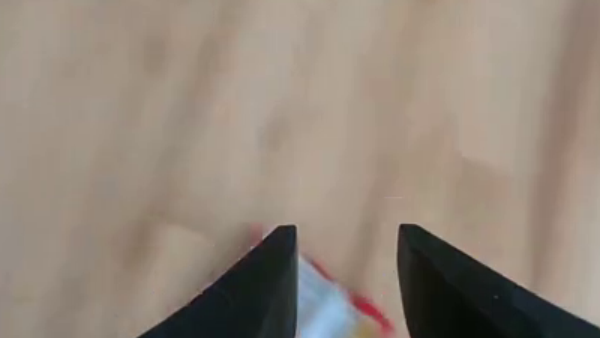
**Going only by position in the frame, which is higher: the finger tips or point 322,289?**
In the frame, the finger tips appear higher than point 322,289.

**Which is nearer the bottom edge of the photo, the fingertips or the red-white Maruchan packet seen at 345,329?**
The red-white Maruchan packet seen at 345,329 is nearer the bottom of the photo than the fingertips.

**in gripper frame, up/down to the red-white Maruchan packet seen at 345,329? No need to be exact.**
On the wrist cam picture, the red-white Maruchan packet seen at 345,329 is away from where the fingers aim, vertically, by 17 centimeters down.

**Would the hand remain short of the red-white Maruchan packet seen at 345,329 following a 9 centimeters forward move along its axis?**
yes

